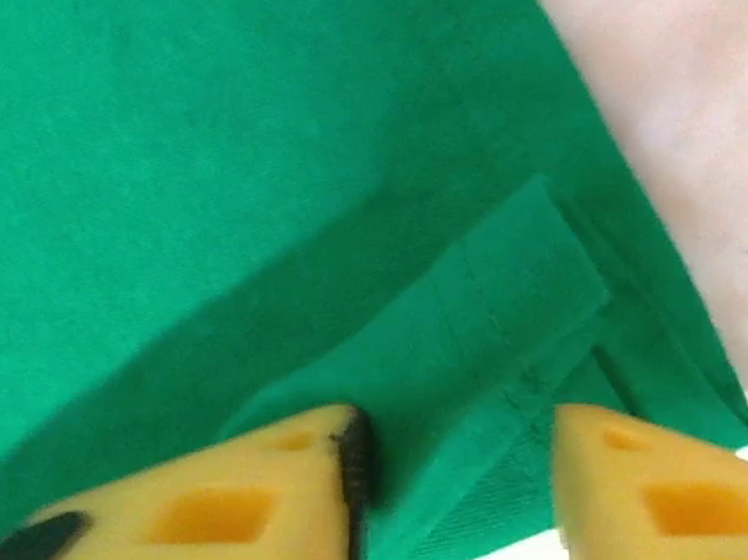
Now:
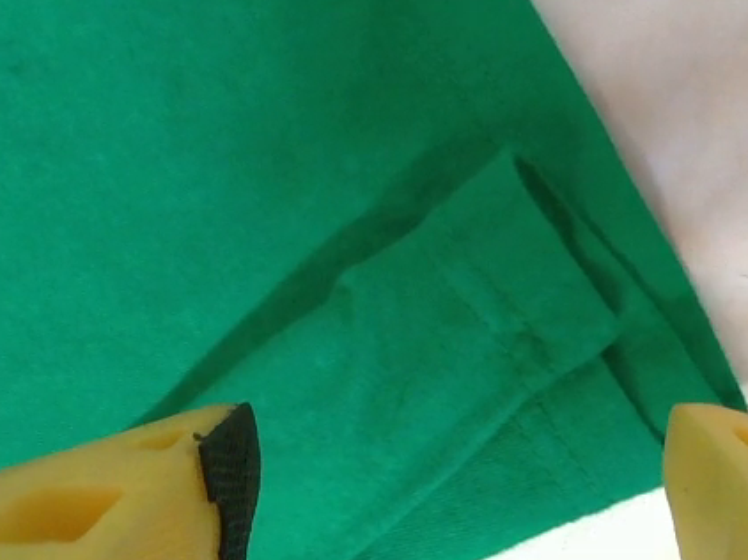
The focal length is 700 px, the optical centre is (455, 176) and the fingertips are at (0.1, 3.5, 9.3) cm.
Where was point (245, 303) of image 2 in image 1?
[200, 280]
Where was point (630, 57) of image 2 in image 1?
[621, 7]
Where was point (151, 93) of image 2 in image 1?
[98, 50]
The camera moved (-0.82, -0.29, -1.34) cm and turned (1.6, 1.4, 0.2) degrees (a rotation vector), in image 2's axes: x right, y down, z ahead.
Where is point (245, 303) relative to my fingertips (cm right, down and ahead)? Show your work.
In image 1: (200, 280)
Lens distortion: small
With the camera's turn undone = (200, 280) rotated by (-1.6, -1.4, -0.2) degrees = (180, 302)
Parallax in x = 180 - 245 = -65 px
Pixels from centre = 180 - 455 = -275 px
Depth = (focal length * move right - pixels from centre * move ahead) / parallax = (700 * (-0.82) - (-275) * (-1.34)) / (-65) = (-574 - 368.5) / (-65) = -942.5 / (-65) = 14.5 cm
Right of the camera = (x - centre x) * depth / focal length = (245 - 455) * 14.5 / 700 = -4.3 cm
Down from the camera = (y - centre y) * depth / focal length = (303 - 176) * 14.5 / 700 = 2.6 cm
Offset = (right, down, depth) - fingertips = (-4.3, 2.6, 14.5) - (0.1, 3.5, 9.3) = (-4.4, -0.9, 5.2) cm
Between the fingers? no
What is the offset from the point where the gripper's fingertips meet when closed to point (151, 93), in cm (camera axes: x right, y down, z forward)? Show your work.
In image 1: (98, 50)
Lens distortion: small
With the camera's turn undone = (98, 50) rotated by (-1.6, -1.4, -0.2) degrees = (77, 70)
Parallax in x = 77 - 151 = -74 px
Pixels from centre = 77 - 455 = -378 px
Depth = (focal length * move right - pixels from centre * move ahead) / parallax = (700 * (-0.82) - (-378) * (-1.34)) / (-74) = (-574 - 506.52) / (-74) = -1080.52 / (-74) = 14.6 cm
Right of the camera = (x - centre x) * depth / focal length = (151 - 455) * 14.6 / 700 = -6.3 cm
Down from the camera = (y - centre y) * depth / focal length = (93 - 176) * 14.6 / 700 = -1.7 cm
Offset = (right, down, depth) - fingertips = (-6.3, -1.7, 14.6) - (0.1, 3.5, 9.3) = (-6.4, -5.2, 5.3) cm
Between the fingers? no
